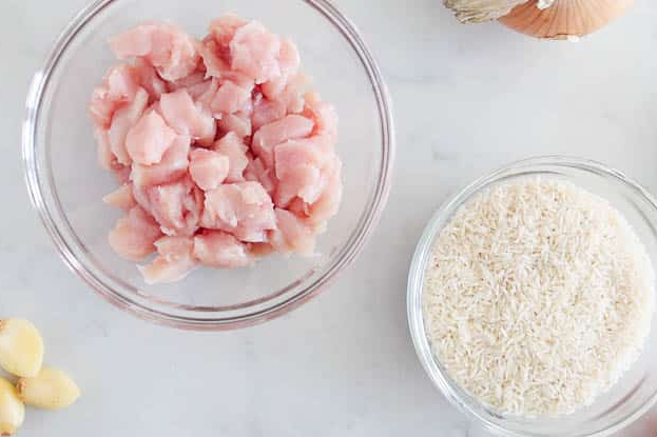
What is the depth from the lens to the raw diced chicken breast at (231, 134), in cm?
50.9
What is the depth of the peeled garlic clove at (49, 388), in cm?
55.8
